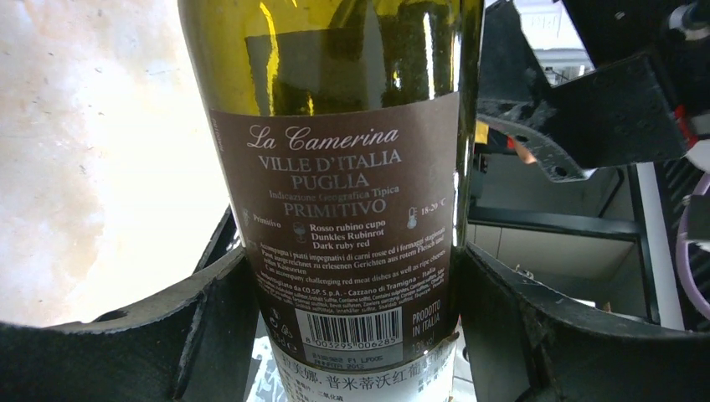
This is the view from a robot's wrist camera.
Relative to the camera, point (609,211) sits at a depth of 4201 mm.
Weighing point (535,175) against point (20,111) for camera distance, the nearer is point (20,111).
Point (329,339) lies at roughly 93 mm from the camera.
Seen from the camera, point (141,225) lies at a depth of 222 mm.
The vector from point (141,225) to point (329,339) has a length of 182 mm.
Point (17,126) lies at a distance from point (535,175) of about 4915 mm.
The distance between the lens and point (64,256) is 181 mm.
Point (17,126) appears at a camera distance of 158 mm.
